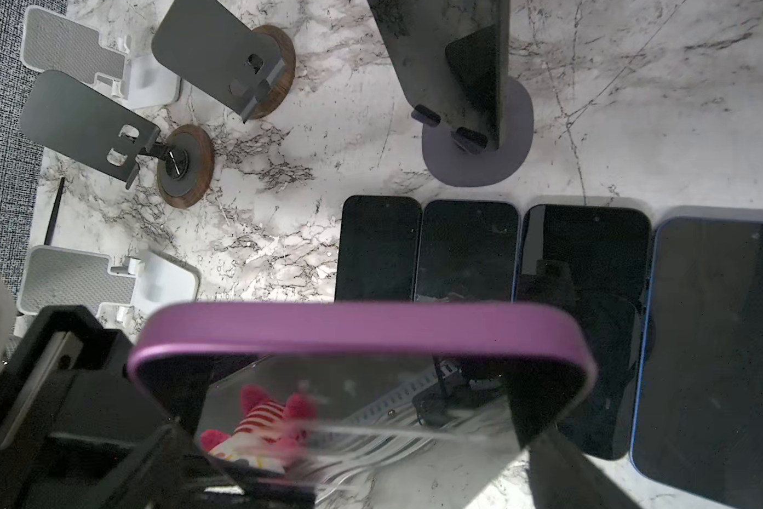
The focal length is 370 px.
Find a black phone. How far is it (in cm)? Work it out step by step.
Position in the image: (380, 221)
Opposite edges: (339, 245), (417, 252)
Size in the image = √((417 - 339)² + (252 - 245)²) = 78 px
Physical size ≈ 6.8 cm
Depth = focal length · physical size / size in the image = 370 · 6.8 / 78 = 32.3 cm
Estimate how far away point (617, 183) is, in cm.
24.1
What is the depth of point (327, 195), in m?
0.345
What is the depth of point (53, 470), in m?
0.107
